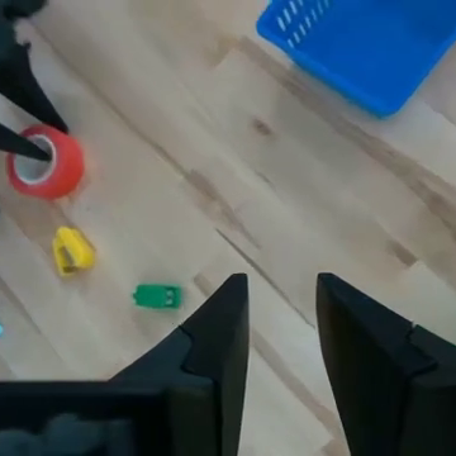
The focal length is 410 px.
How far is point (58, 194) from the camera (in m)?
0.36
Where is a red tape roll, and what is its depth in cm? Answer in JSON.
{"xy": [44, 179], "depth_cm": 34.9}
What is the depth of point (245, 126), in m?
0.34
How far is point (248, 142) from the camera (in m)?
0.33
